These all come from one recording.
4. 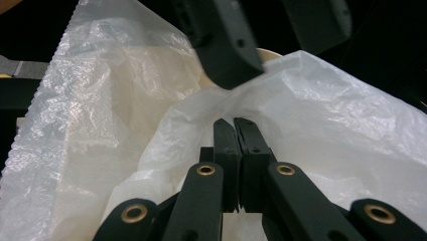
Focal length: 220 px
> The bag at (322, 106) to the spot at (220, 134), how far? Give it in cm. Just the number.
4.7
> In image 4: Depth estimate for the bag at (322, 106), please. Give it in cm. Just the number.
9.7
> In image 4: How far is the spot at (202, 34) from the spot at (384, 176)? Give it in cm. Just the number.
9.5
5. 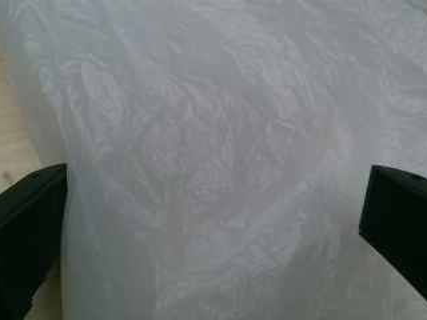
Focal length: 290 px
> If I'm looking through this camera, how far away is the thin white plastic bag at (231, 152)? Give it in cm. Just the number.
10.6
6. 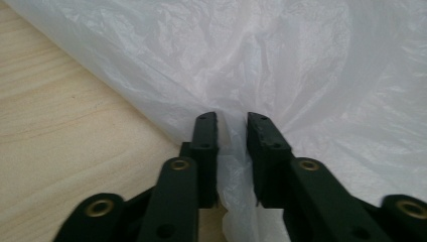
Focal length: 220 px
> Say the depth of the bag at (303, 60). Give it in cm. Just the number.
12.3
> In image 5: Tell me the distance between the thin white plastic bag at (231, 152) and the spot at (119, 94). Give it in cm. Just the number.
4.4
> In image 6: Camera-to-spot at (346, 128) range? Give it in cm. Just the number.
10.3
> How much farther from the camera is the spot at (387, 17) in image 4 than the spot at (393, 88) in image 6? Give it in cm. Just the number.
110.3
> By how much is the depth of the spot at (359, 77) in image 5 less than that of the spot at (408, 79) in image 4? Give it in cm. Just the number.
121.2
